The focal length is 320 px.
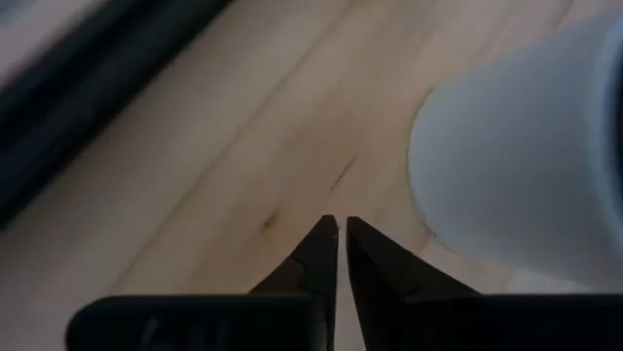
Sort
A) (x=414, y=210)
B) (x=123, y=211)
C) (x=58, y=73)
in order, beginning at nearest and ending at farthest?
(x=58, y=73) < (x=123, y=211) < (x=414, y=210)

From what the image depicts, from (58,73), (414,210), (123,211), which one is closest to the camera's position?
(58,73)

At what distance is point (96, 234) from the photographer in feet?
0.330

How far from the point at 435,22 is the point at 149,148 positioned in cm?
14.1

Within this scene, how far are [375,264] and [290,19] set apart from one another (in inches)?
4.07

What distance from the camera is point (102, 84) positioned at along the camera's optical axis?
0.085 m

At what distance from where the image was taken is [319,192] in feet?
0.422

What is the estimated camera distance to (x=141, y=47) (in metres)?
0.089

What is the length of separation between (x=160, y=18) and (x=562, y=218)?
0.130 m

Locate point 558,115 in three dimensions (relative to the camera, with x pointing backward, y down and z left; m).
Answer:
(-0.087, -0.018, -0.068)

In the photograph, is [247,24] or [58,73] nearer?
[58,73]

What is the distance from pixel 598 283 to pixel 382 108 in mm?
97

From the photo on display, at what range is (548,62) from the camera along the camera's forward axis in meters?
0.096

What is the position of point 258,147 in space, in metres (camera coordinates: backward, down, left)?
(-0.120, -0.012, 0.021)

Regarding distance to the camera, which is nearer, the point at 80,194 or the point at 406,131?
the point at 80,194

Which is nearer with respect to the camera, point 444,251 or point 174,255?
point 174,255

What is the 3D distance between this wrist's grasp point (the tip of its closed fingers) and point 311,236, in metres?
0.025

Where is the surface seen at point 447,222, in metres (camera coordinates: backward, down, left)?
(-0.137, 0.019, -0.058)

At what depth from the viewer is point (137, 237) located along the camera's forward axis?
10.5 cm

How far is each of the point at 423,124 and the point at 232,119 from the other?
0.274 feet

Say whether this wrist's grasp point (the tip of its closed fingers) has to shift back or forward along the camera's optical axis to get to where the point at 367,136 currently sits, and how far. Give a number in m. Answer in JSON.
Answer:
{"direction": "forward", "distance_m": 0.028}

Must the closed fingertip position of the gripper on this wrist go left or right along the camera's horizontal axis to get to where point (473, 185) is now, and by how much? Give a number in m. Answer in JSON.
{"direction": "right", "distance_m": 0.049}

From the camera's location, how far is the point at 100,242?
0.101 metres

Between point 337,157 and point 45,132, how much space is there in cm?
9.4

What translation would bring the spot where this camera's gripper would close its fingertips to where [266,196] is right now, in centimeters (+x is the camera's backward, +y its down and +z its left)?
(-1.1, -1.2, 2.8)

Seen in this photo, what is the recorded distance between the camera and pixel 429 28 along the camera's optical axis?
15.2cm

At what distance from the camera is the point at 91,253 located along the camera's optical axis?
0.100m
